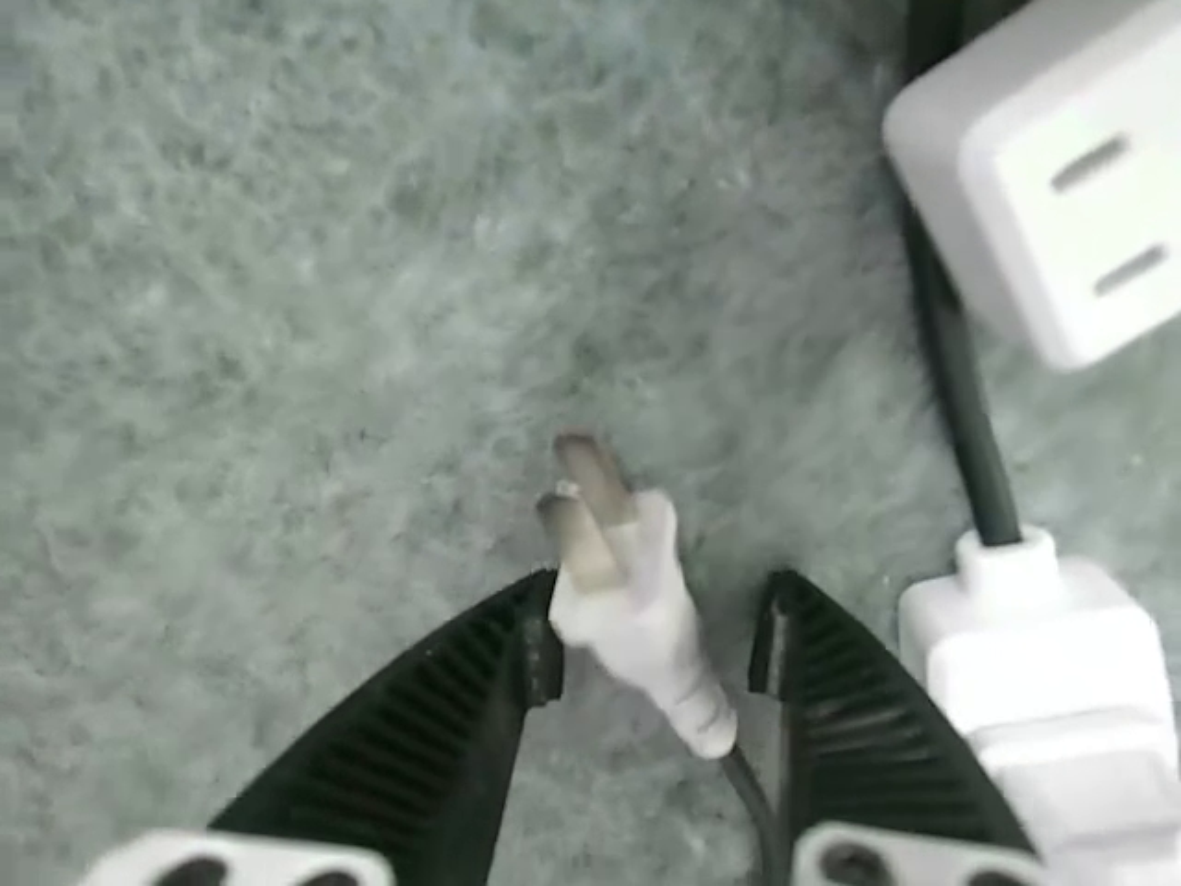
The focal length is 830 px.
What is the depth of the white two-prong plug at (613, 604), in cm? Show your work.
Actual size ≈ 1.8 cm
Edges: (553, 623), (686, 583)
Size in pixels = √((686 - 553)² + (623 - 583)²) = 139 px
Depth = focal length · actual size / size in pixels = 830 · 1.8 / 139 = 10.7 cm
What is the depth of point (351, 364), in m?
0.109
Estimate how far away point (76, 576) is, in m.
0.126
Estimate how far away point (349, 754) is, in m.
0.089
